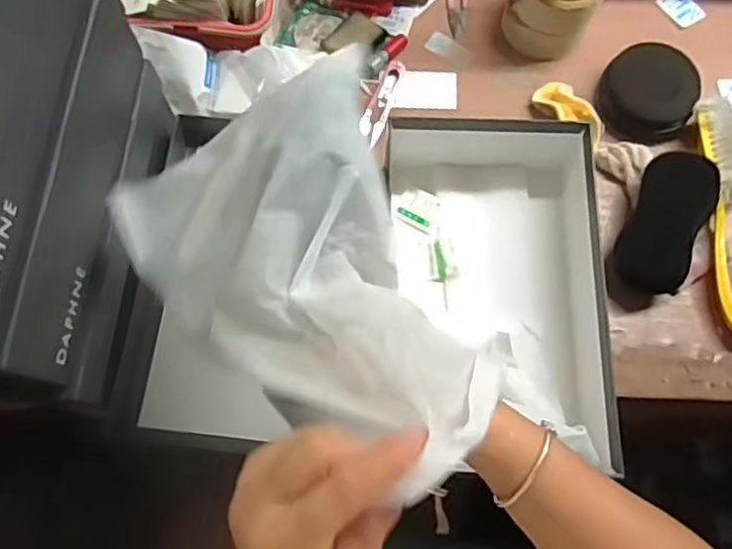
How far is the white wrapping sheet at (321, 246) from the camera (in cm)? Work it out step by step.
Edges: (235, 118), (411, 504)
Real span ≈ 24.3 cm
Apparent span = √((411 − 235)² + (504 − 118)²) = 424 px
Focal length ≈ 640 px
Depth = focal length × real span / apparent span = 640 × 24.3 / 424 = 36.7 cm
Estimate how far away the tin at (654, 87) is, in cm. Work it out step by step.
Edges: (594, 93), (701, 93)
Real span ≈ 10.7 cm
Apparent span = 701 − 594 = 107 px
Depth = focal length × real span / apparent span = 640 × 10.7 / 107 = 64.0 cm
